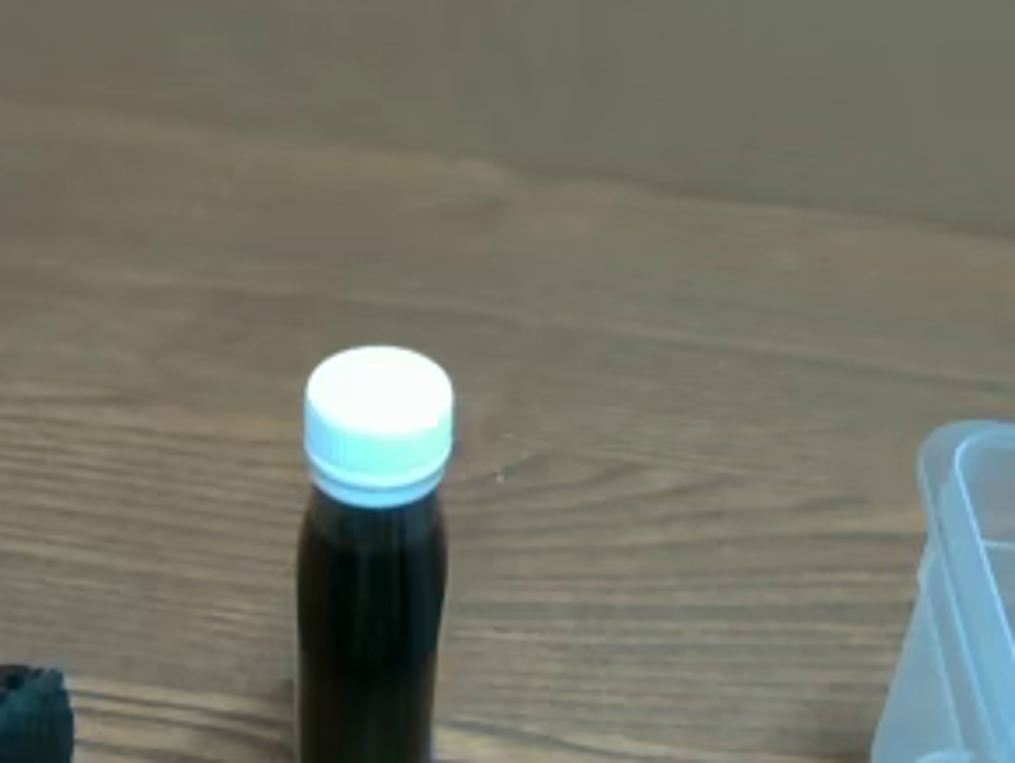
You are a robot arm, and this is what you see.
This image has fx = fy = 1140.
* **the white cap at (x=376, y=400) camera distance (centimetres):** 22.6
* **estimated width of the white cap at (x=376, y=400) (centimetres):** 2.8
